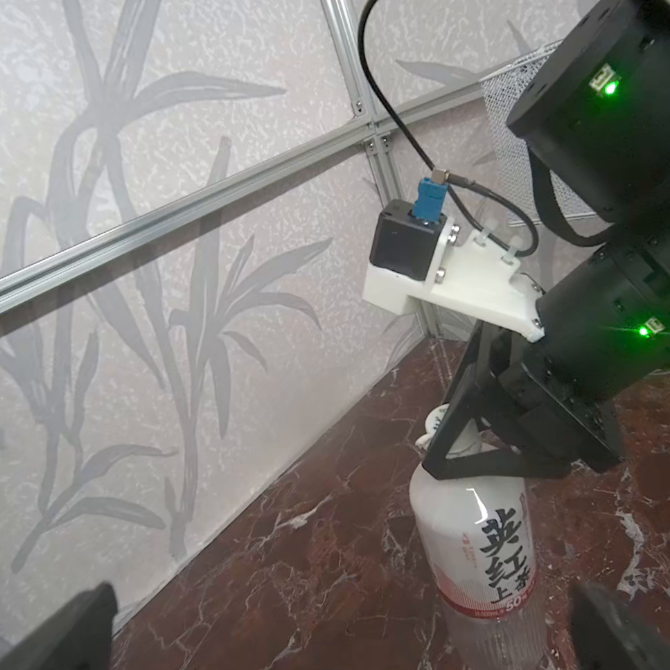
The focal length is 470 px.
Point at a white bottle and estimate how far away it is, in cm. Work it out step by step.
Location: (472, 517)
Opposite edges: (435, 579), (537, 563)
Span in the image = √((537 - 435)² + (579 - 563)²) = 103 px
True span ≈ 6.9 cm
Depth = focal length × true span / span in the image = 470 × 6.9 / 103 = 31.5 cm
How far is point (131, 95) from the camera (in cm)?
58.6
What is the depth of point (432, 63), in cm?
72.2
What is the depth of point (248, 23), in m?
0.685
